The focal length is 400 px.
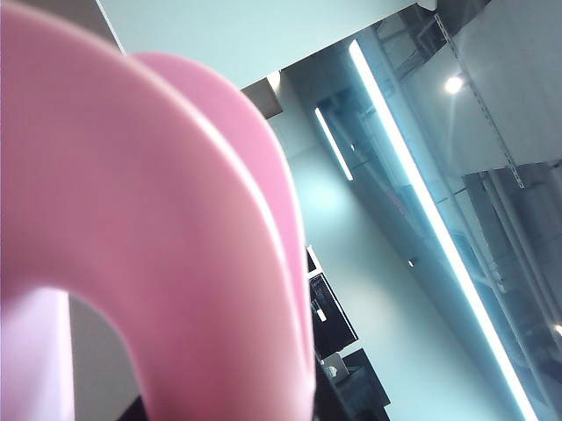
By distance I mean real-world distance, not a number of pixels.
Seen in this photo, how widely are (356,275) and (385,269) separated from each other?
36.9 cm

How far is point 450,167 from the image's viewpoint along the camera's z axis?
11.511ft

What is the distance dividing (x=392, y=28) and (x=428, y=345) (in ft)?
11.254

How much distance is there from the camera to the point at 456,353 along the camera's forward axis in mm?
4554

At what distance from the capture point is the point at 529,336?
11.949ft

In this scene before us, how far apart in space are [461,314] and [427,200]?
1.834 m

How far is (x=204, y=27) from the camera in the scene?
1975 mm

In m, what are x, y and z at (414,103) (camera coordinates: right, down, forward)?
(1.152, -0.949, 3.606)

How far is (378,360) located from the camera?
4.639m

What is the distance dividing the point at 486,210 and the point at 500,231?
237 mm

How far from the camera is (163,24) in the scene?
74.30 inches

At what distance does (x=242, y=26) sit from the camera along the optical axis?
205.1cm

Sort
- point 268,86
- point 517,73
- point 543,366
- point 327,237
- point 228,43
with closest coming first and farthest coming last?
point 228,43
point 517,73
point 543,366
point 327,237
point 268,86

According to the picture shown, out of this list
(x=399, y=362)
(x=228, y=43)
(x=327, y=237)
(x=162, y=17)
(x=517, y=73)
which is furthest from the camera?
(x=327, y=237)

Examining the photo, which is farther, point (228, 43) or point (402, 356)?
point (402, 356)

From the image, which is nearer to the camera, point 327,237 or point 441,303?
point 441,303

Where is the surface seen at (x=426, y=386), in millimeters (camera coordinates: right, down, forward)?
(1551, 1961, 4439)

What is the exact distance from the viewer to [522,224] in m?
3.311

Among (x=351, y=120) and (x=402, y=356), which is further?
(x=351, y=120)

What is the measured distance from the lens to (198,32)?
6.490 feet

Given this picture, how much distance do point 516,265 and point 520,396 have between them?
3.587ft

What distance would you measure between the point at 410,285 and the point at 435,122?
2.346 meters

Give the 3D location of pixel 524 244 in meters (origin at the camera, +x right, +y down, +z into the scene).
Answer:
(1.935, 0.285, 3.256)
